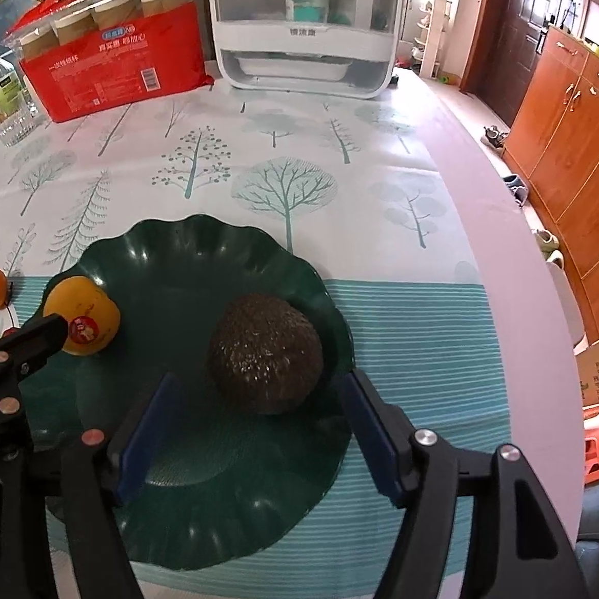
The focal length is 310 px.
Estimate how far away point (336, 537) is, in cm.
14.5
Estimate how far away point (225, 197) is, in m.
0.283
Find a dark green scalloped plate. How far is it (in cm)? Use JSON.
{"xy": [180, 256], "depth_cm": 23.3}
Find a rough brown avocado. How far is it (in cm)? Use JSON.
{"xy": [264, 352], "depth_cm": 15.1}
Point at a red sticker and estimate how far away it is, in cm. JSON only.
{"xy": [82, 321], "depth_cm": 17.4}
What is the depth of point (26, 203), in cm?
31.0
